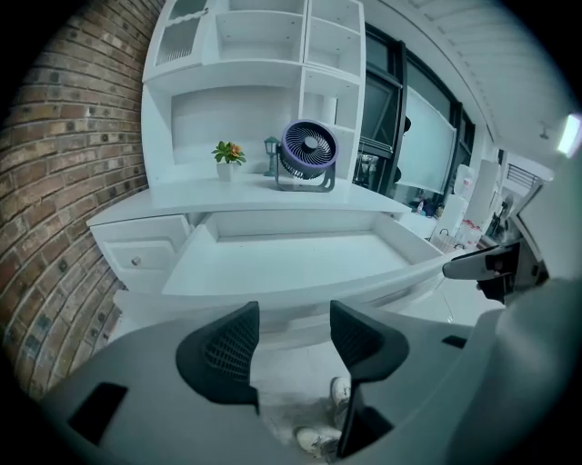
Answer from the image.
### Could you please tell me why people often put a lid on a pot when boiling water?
A lid traps heat, so the water boils faster and uses less energy.

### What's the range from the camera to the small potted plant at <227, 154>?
Maybe 412 mm.

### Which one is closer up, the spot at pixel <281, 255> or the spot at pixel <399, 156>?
Pretty sure it's the spot at pixel <281, 255>.

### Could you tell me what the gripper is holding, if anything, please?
Nothing; its fingers are open.

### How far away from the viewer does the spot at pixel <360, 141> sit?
Estimated at 1084 mm.

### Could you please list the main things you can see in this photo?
Desk with shelves, open drawer, fan, potted plant, lantern-like object, brick wall, windows, shoes

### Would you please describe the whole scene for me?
A white desk with shelves above it stands beside a brick-patterned wall, and its wide drawer is open and looks empty. On the desktop are a round fan, a potted plant with orange flowers and a small lantern-like object. Dark-framed windows and a cluttered area are off to the right, and the gripper's dark fingers are in the foreground.

